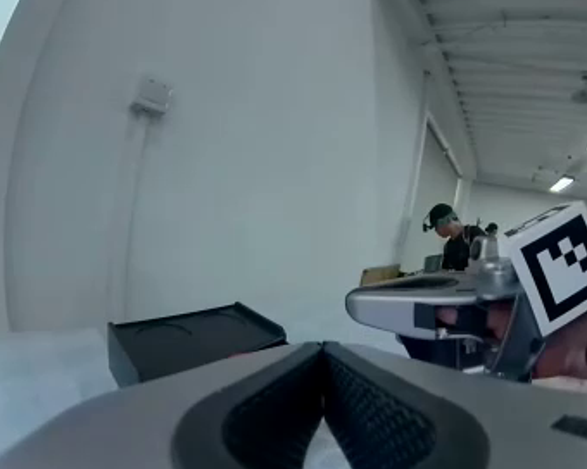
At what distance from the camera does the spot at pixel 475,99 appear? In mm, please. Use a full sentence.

The spot at pixel 475,99 has a depth from the camera of 2315 mm.

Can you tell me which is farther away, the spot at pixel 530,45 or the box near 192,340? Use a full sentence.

Looking at the spot at pixel 530,45 and the box near 192,340, the one further back is the spot at pixel 530,45.

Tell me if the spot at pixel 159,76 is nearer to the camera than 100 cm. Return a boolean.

true

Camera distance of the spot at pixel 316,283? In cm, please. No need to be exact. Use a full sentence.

In this image, the depth of the spot at pixel 316,283 is roughly 125 cm.

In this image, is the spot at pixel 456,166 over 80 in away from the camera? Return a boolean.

true

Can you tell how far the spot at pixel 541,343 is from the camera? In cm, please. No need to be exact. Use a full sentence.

The range from the camera to the spot at pixel 541,343 is 12 cm.

